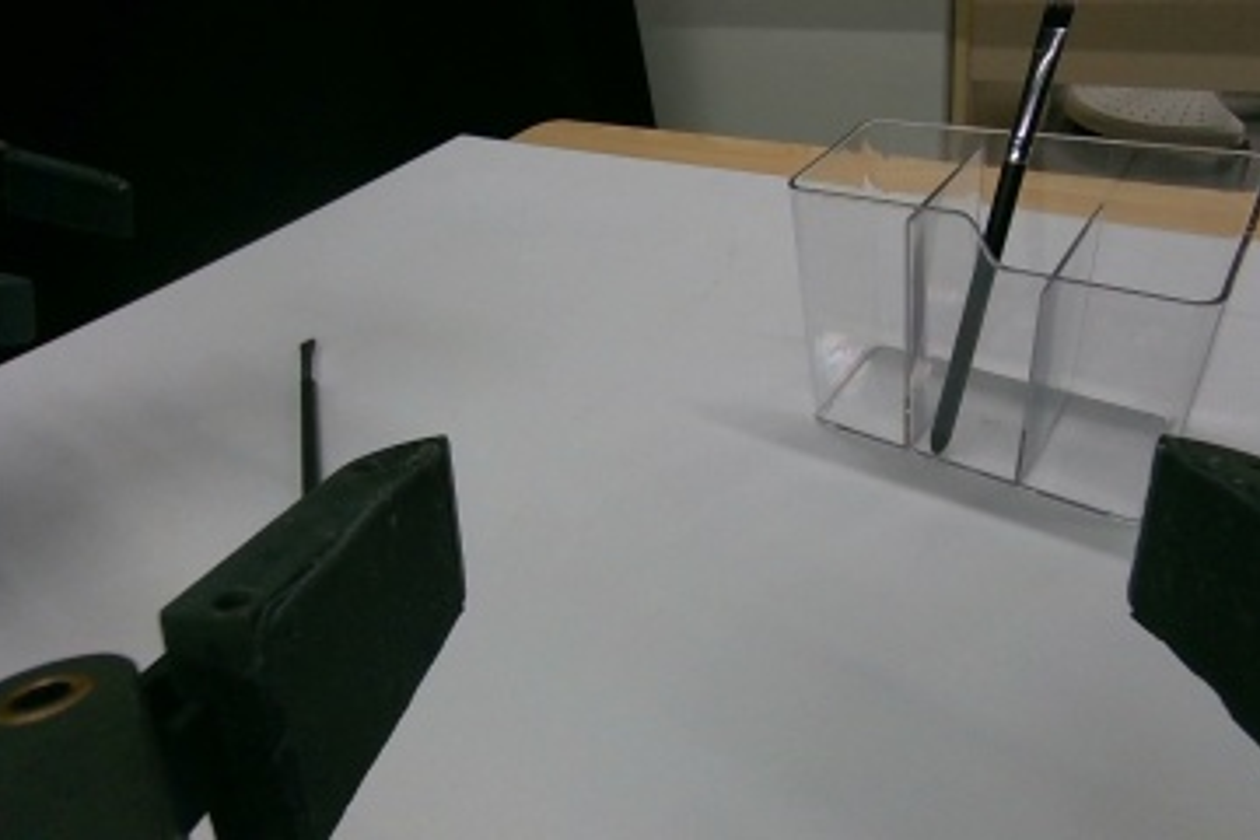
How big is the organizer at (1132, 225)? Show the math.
Actual span ≈ 12.3 cm
Edge pixels: (797, 213), (1207, 341)
Span in the image = √((1207 − 797)² + (341 − 213)²) = 430 px
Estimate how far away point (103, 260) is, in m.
1.080
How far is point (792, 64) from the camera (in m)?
1.535
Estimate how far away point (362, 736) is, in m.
0.072
